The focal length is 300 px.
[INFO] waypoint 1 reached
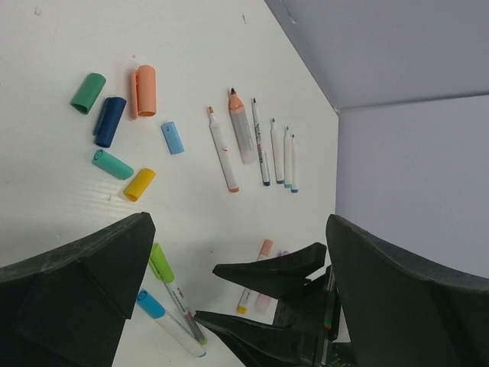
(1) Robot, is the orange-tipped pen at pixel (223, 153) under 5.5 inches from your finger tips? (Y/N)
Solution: N
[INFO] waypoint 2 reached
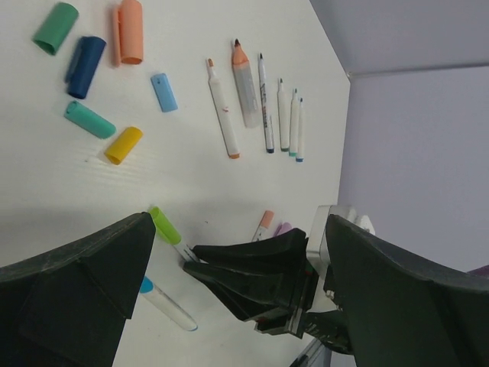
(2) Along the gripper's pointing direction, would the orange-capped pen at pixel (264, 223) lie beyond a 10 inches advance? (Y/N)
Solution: N
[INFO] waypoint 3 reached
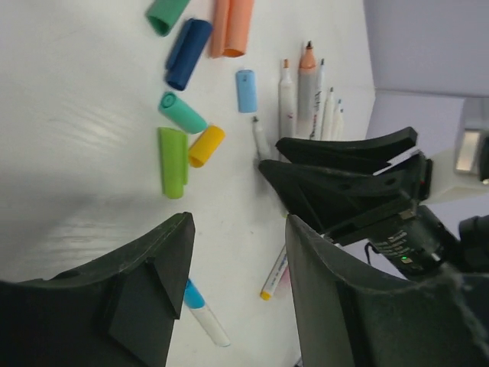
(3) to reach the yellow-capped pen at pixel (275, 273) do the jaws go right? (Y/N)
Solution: Y
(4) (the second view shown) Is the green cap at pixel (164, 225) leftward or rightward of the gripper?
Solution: I'd say left.
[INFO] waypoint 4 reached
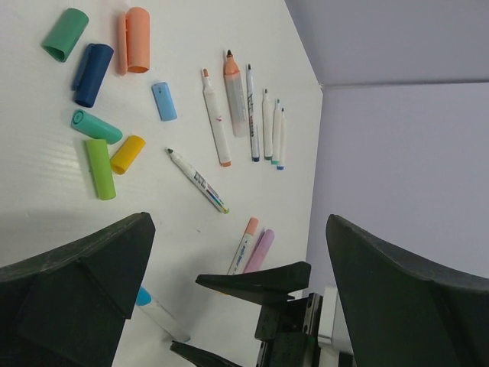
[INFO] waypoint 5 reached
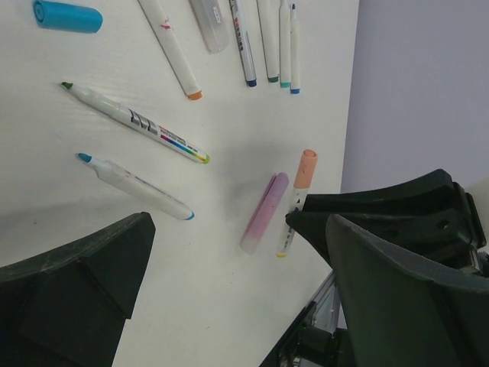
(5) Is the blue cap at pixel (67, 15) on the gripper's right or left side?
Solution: Left!
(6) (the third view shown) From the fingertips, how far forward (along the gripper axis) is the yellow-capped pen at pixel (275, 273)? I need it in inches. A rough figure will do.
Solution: Approx. 3 inches.
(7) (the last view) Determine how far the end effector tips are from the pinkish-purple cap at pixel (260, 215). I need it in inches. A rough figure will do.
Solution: roughly 9 inches
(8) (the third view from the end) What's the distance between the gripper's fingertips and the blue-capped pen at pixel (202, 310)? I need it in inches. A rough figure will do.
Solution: 5 inches, roughly.
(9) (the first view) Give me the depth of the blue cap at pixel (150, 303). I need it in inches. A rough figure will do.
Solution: I'd say 10 inches.
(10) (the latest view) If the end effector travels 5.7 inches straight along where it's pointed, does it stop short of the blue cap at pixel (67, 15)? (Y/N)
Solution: N
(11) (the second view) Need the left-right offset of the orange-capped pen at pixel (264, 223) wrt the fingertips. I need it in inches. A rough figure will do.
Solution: 1 inch right, more or less.
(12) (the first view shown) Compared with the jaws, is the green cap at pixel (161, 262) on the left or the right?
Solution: Hmm, left.
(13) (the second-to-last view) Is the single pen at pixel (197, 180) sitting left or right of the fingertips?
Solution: left
